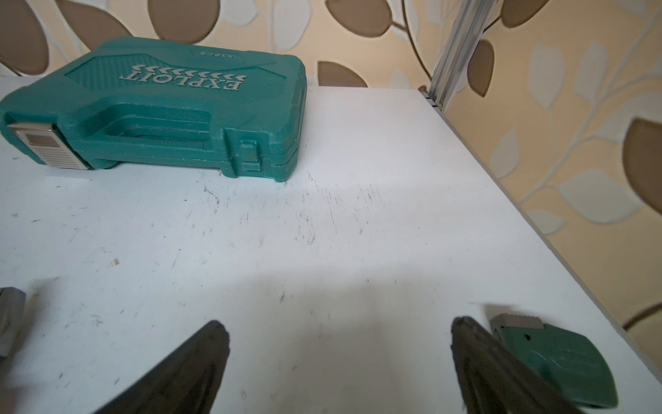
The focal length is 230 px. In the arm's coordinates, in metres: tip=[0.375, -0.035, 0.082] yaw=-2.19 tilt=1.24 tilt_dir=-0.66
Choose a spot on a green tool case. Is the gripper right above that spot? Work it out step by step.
Green tool case: pixel (150, 101)
Spot straight below the gripper: (332, 375)
Gap right in the picture ~ -0.185 m
Gap up in the picture ~ 0.189 m
Picture right, in the arm's axes = (cos(yaw), sin(yaw)) = (cos(-2.19), sin(-2.19)) = (-0.580, -0.814)
Picture up, in the arm's axes = (-sin(yaw), cos(yaw)) = (0.814, -0.580)
Move = gap right * picture right + gap up * picture up = -0.185 * (-0.580, -0.814) + 0.189 * (0.814, -0.580) = (0.261, 0.041) m
Goal = tip + move = (0.375, -0.035) + (0.261, 0.041) = (0.636, 0.006) m
Distance to move = sqrt(0.261**2 + 0.041**2) = 0.264 m
Lined up (within 0.02 m)? 0.264 >= 0.02, so no
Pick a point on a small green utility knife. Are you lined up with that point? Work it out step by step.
Small green utility knife: pixel (555, 351)
Spot straight below the gripper: (332, 375)
Gap right in the picture ~ 0.146 m
Gap up in the picture ~ 0.013 m
Picture right, in the arm's axes = (cos(yaw), sin(yaw)) = (cos(-2.19), sin(-2.19)) = (-0.580, -0.814)
Picture up, in the arm's axes = (-sin(yaw), cos(yaw)) = (0.814, -0.580)
Move = gap right * picture right + gap up * picture up = 0.146 * (-0.580, -0.814) + 0.013 * (0.814, -0.580) = (-0.074, -0.126) m
Goal = tip + move = (0.375, -0.035) + (-0.074, -0.126) = (0.301, -0.161) m
Distance to move = sqrt((-0.074)**2 + (-0.126)**2) = 0.146 m
Lined up (within 0.02 m)? 0.146 >= 0.02, so no
